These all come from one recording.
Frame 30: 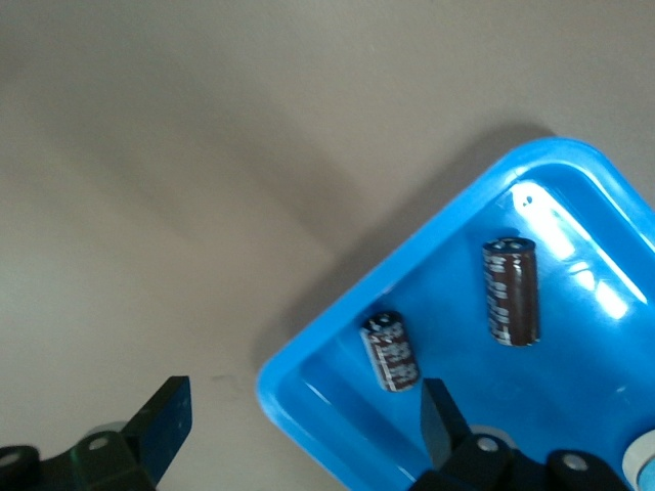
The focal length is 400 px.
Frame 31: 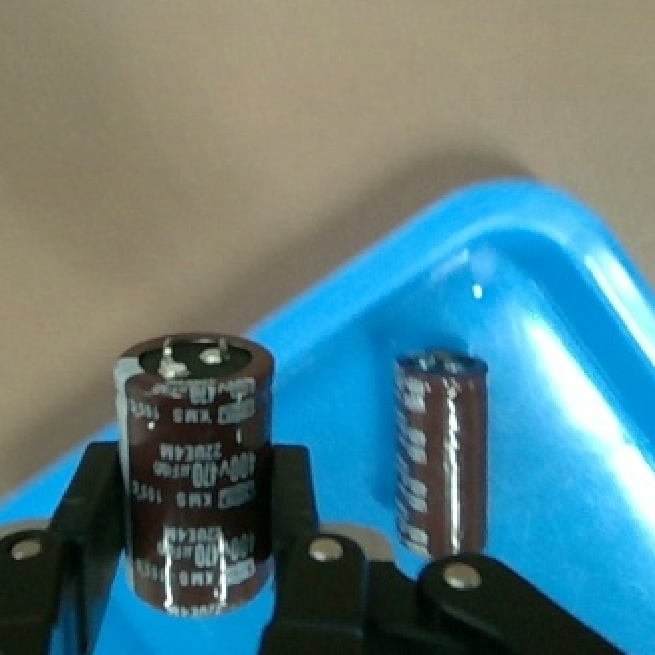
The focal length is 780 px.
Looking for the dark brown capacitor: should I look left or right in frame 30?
Right
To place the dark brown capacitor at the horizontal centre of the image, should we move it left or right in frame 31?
Right
